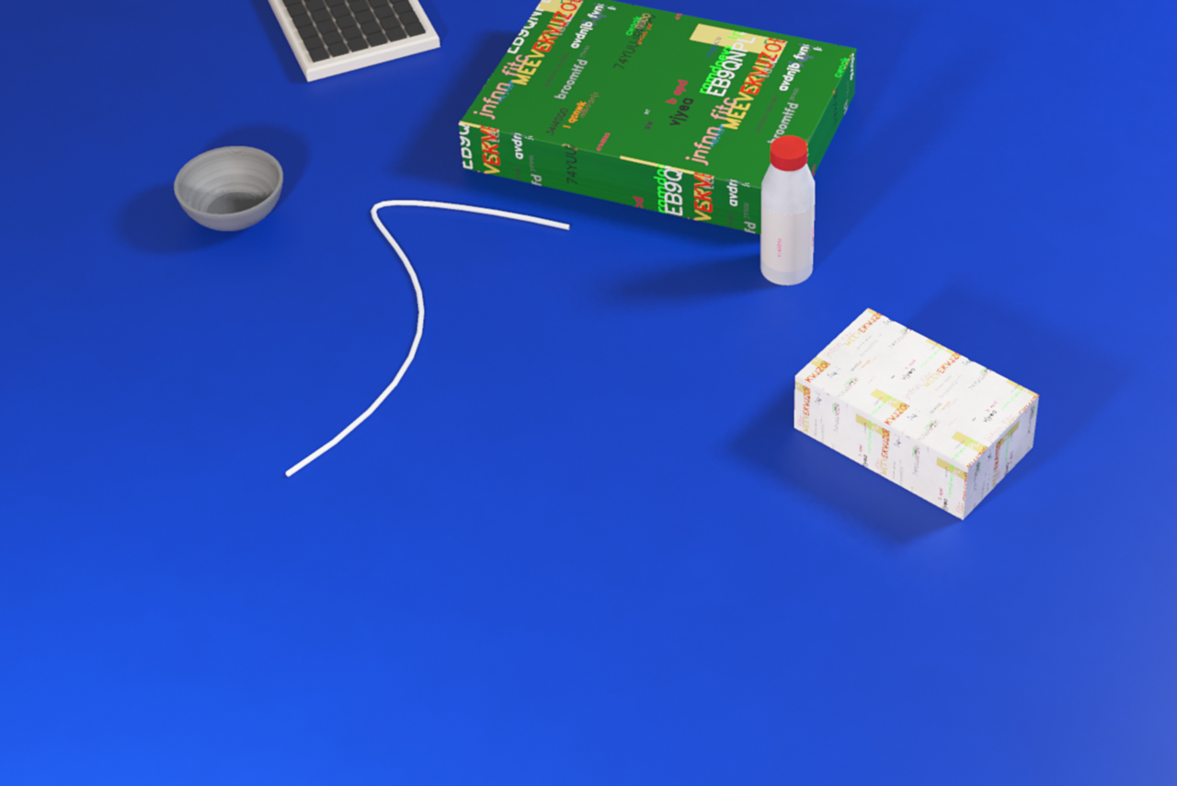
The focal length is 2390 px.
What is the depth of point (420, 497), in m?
1.86
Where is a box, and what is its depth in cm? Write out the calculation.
Location: (655, 108)
Opposite edges: (489, 77), (828, 145)
Size in pixels = √((828 − 489)² + (145 − 77)²) = 346 px
Real size ≈ 30.8 cm
Depth = focal length × real size / size in pixels = 2390 × 30.8 / 346 = 212.8 cm
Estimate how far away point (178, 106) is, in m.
2.22
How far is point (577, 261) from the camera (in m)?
2.04
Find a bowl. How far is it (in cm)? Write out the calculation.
Location: (229, 187)
Opposite edges: (174, 188), (280, 188)
Size in pixels = 280 − 174 = 106 px
Real size ≈ 9.2 cm
Depth = focal length × real size / size in pixels = 2390 × 9.2 / 106 = 207.4 cm
